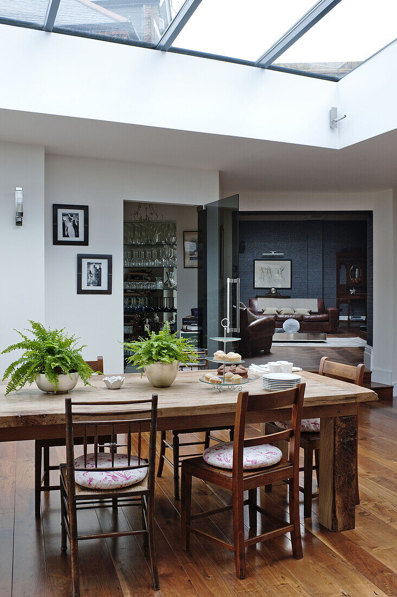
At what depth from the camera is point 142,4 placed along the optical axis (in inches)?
153

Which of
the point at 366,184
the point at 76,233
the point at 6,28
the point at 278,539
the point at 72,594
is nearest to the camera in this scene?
the point at 72,594

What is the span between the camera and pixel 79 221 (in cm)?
548

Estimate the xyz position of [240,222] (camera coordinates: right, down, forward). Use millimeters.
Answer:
(1128, -2044, 13453)

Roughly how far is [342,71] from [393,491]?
3.88m

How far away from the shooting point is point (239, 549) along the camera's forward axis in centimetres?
223

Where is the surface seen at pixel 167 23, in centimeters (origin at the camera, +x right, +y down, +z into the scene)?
(-25, -223, 406)

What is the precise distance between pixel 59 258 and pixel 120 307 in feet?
2.80

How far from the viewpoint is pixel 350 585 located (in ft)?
7.15

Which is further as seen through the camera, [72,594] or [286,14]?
[286,14]

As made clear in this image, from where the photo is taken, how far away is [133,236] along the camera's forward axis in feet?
24.0

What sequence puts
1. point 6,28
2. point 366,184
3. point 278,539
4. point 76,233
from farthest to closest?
point 366,184 > point 76,233 > point 6,28 > point 278,539

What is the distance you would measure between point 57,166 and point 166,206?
3.09m

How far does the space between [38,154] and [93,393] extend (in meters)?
3.39

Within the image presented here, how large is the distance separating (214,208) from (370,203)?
2943mm

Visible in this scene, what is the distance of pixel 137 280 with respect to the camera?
7.43 metres

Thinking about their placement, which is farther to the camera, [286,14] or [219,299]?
[219,299]

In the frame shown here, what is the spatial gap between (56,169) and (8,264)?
1207 millimetres

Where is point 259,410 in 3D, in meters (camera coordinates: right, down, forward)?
(0.27, 0.50, 2.24)

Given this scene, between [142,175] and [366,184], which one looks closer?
[142,175]

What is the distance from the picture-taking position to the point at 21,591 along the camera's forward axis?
212 centimetres

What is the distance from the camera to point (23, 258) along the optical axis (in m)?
4.97

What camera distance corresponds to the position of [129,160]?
5645 millimetres
